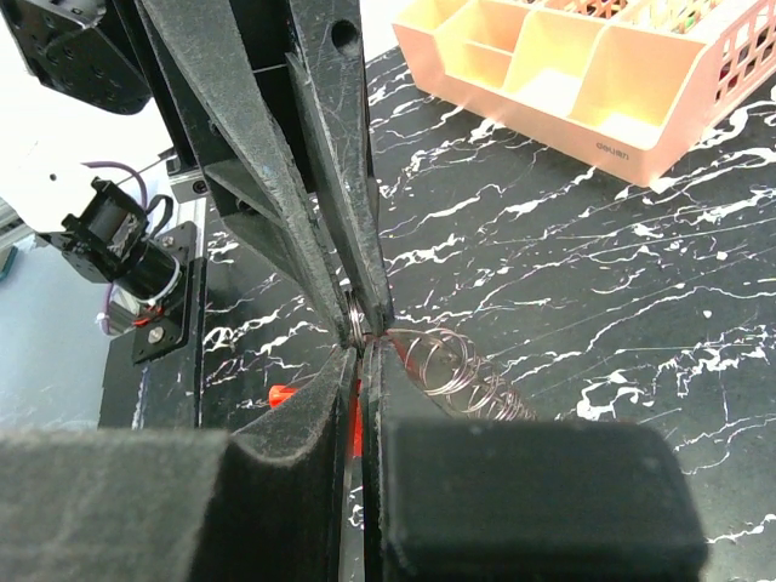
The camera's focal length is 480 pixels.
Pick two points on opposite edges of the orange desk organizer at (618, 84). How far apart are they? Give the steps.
Actual size ≈ 31.4 cm
Opposite edges: (428, 93), (749, 93)
Apparent size = 749 - 428 = 321 px
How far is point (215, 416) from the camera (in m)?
0.433
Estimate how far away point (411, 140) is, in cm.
53.8
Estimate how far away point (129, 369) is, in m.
0.516
